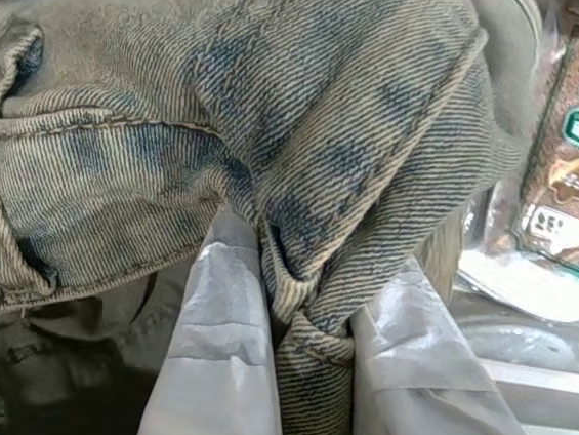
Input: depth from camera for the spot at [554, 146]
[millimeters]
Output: 576 mm
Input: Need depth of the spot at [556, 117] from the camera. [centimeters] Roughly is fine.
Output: 58 cm
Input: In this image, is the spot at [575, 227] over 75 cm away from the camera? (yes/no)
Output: no
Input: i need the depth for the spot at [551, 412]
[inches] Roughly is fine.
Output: 19 in
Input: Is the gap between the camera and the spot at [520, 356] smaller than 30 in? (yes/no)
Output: yes
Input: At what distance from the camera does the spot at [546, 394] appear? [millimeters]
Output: 496 mm
